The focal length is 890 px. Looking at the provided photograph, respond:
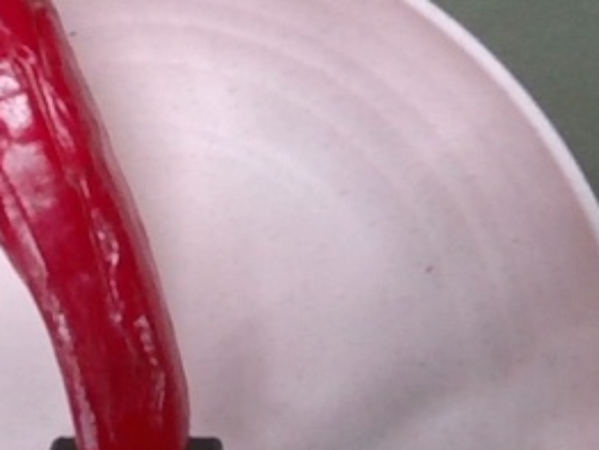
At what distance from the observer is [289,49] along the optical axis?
182mm

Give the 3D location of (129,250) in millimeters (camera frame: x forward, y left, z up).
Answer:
(134, 26, -4)

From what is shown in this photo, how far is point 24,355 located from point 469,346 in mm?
92

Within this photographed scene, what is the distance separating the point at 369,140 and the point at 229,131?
2.9 cm

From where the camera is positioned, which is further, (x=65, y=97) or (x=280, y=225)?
(x=280, y=225)

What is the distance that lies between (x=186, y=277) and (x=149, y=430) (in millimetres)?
52

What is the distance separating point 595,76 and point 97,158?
0.114m

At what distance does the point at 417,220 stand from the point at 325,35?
0.138 feet

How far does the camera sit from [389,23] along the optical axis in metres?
0.172

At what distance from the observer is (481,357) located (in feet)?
0.607

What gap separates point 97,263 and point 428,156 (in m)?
0.079

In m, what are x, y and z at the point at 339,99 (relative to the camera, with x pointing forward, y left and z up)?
(0.184, -0.008, 0.026)

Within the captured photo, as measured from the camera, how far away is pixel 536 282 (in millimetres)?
179

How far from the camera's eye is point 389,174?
0.185 metres

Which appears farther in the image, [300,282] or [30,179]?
[300,282]

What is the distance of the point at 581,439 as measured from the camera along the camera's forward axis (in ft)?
0.580

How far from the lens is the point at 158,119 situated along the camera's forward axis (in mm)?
183

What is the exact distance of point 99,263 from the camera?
131 mm

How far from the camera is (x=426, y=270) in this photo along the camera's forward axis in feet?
0.611

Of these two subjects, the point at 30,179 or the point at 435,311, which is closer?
the point at 30,179

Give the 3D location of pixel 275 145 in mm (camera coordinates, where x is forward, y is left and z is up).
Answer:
(186, 5, 17)
